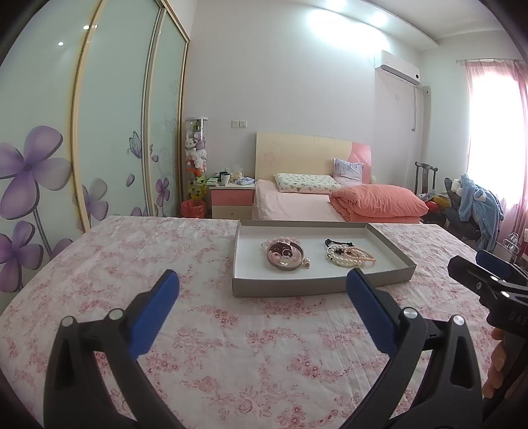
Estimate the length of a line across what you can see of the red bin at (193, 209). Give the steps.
Real span ≈ 26.8 cm
Edges: (180, 209), (206, 209)
Apparent span = 206 − 180 = 26 px
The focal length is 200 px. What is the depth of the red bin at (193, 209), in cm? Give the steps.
Depth = focal length × real span ÷ apparent span = 200 × 26.8 ÷ 26 = 206.2 cm
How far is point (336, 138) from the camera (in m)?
2.281
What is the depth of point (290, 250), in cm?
37.7
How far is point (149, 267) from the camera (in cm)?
31.0
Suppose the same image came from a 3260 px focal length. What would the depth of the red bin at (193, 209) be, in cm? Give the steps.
Depth = focal length × real span ÷ apparent span = 3260 × 26.8 ÷ 26 = 3360.3 cm
